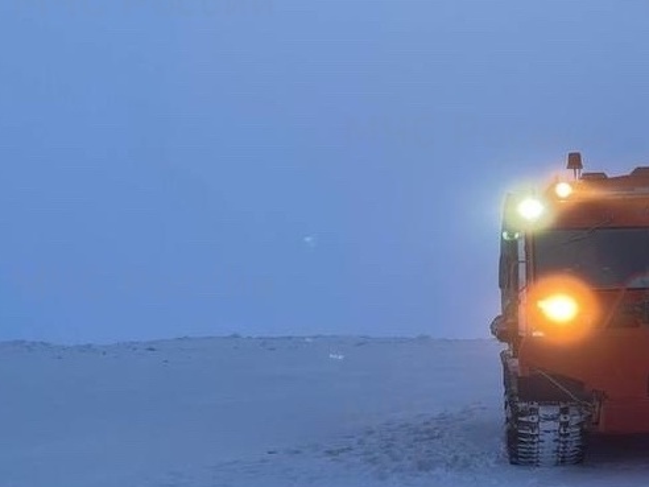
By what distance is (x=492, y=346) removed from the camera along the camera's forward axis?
2828 centimetres

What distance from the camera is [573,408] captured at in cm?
912

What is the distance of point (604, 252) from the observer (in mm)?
9522

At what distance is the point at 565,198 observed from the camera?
9.92m

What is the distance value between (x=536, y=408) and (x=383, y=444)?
282 cm

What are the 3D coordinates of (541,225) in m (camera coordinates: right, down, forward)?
(1.94, -0.17, 9.66)

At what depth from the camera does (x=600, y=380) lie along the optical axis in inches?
349

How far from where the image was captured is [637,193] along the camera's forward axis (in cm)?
991

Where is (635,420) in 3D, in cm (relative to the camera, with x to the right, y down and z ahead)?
(261, 148, 898)

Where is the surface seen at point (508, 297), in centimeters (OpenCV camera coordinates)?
(181, 53, 1065)

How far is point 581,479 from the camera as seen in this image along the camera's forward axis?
357 inches

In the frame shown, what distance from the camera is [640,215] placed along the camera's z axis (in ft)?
31.2

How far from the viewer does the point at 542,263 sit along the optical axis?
956cm

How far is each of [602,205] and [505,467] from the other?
253cm

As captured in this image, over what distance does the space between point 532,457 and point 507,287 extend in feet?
6.43
